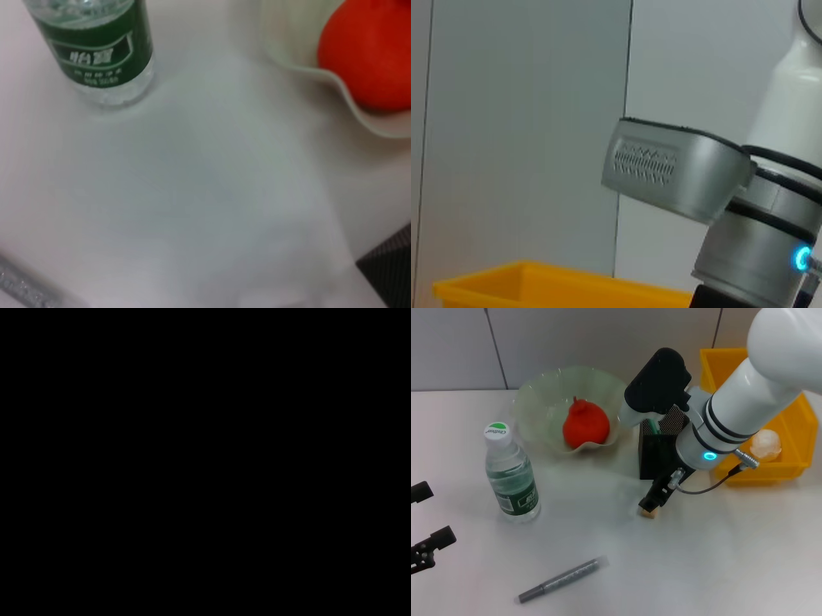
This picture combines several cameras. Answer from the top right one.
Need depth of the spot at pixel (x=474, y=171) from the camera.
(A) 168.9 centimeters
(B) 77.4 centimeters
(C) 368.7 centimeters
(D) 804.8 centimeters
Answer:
B
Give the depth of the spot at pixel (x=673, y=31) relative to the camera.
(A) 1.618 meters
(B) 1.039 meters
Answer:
B
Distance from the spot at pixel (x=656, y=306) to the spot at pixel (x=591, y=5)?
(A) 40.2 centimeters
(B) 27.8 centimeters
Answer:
A
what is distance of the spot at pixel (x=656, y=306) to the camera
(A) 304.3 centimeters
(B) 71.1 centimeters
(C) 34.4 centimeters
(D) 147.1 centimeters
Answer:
B
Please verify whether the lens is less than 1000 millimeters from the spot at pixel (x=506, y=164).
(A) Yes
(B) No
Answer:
A
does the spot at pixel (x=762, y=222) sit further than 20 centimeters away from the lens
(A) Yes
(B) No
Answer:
A
